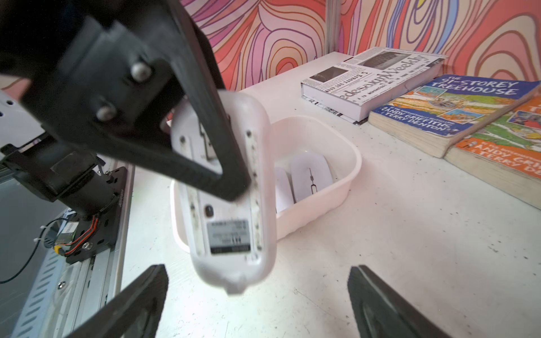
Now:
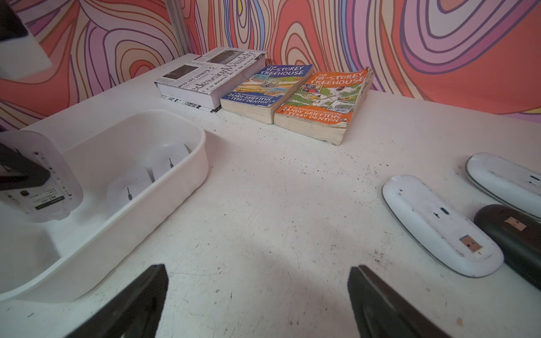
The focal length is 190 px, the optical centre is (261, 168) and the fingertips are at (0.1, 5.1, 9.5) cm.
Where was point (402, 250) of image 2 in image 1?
out of view
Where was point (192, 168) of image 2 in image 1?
[338, 192]
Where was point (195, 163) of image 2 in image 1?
[342, 188]
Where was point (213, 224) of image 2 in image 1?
[345, 260]
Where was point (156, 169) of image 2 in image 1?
[296, 177]
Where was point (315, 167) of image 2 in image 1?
[520, 250]
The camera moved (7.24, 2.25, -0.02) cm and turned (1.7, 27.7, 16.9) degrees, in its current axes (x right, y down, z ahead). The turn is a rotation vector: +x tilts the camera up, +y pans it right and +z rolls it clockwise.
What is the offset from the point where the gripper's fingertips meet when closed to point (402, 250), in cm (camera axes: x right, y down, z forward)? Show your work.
Match in image 1: out of view, so can't triangulate
Depth by eye: about 20.6 cm
Right of the camera: about 15.5 cm
Down from the camera: about 8.4 cm
From the fingertips = (right, down, depth) - fingertips = (15.5, 8.4, 20.6) - (0.1, 5.1, 9.5) = (15.4, 3.3, 11.1) cm
Between the fingers? no
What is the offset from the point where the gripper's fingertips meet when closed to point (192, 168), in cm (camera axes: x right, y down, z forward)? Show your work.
Match in image 1: (338, 192)
Lens distortion: small
Without the rotation = (338, 192) rotated by (-1.7, -27.7, -16.9) degrees = (248, 187)
Disparity in x = 248 - 192 = 56 px
Pixels from centre = 248 - 261 = -13 px
Depth = (focal length * move right - pixels from centre * move ahead) / disparity = (190 * 7.24 - (-13) * (-0.02)) / 56 = (1375.6 - 0.26) / 56 = 1375.34 / 56 = 24.6 cm
Right of the camera = (x - centre x) * depth / focal length = (192 - 261) * 24.6 / 190 = -8.9 cm
Down from the camera = (y - centre y) * depth / focal length = (168 - 168) * 24.6 / 190 = 0.0 cm
From the fingertips = (right, down, depth) - fingertips = (-8.9, 0.0, 24.6) - (0.1, 5.1, 9.5) = (-9.0, -5.1, 15.1) cm
Between the fingers? no
